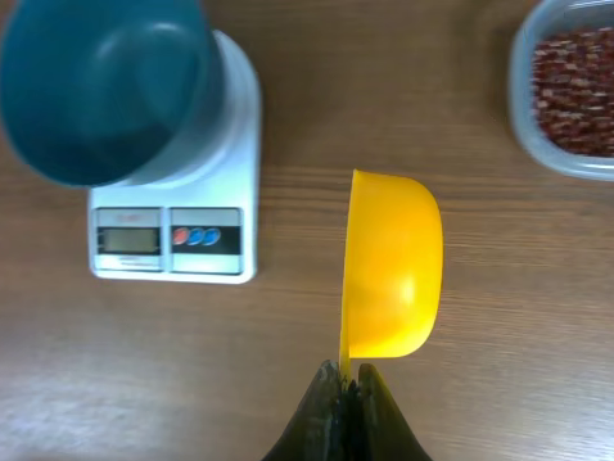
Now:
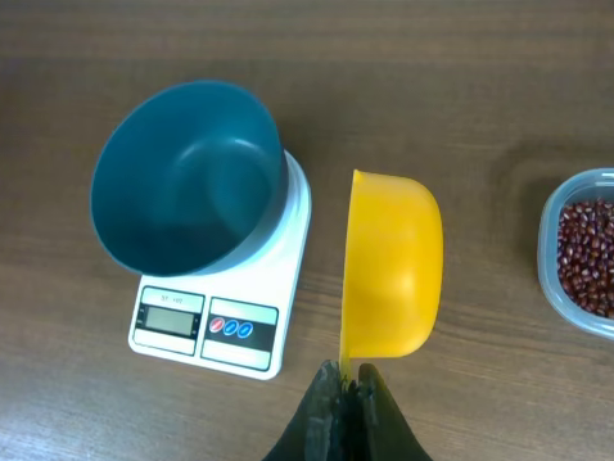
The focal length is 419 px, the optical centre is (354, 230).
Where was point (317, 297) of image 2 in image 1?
[281, 191]
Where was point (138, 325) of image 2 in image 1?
[100, 250]
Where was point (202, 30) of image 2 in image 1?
out of view
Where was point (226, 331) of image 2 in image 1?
[191, 241]
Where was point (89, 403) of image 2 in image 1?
[69, 336]
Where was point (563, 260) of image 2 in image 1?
[539, 104]
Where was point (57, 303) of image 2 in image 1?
[10, 243]
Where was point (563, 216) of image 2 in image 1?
[536, 54]
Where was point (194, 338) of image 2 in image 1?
[159, 253]
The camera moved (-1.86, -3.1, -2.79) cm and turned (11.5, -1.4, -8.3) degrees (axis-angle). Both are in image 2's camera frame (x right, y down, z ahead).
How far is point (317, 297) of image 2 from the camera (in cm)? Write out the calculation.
Same point in image 1: (281, 191)
Lens distortion: small
Corrected for the turn = (281, 191) rotated by (-11.5, 1.4, 8.3) degrees = (292, 266)
Disparity in y = 266 - 297 = -31 px
Pixels from centre = 266 - 230 = 36 px
Depth = (focal length · move down - pixels from centre · move ahead) / disparity = (419 · (-3.1) - 36 · (-2.79)) / (-31) = (-1298.9 - (-100.44)) / (-31) = -1198.46 / (-31) = 38.7 cm
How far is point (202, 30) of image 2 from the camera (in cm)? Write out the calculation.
Same point in image 1: out of view, so can't triangulate
Estimated depth ≈ 51.9 cm
